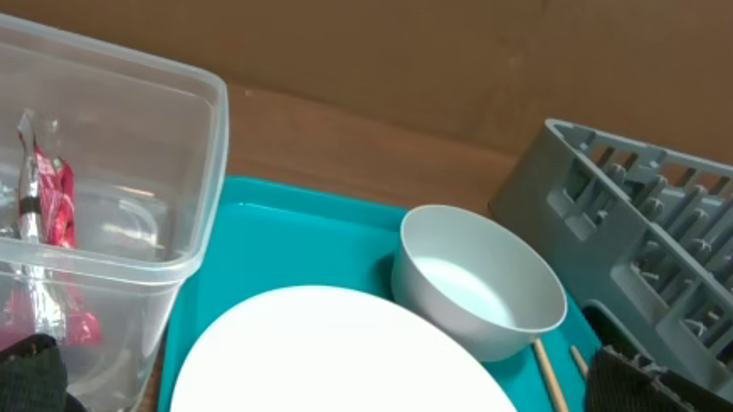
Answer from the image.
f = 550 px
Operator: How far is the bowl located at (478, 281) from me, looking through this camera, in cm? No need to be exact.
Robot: 42 cm
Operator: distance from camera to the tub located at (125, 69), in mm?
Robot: 306 mm
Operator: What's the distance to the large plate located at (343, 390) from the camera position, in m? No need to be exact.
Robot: 0.30 m
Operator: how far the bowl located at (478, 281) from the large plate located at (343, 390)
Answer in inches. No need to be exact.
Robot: 6 in
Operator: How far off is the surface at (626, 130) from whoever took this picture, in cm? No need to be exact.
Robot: 71 cm
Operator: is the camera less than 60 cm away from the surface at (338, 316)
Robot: Yes
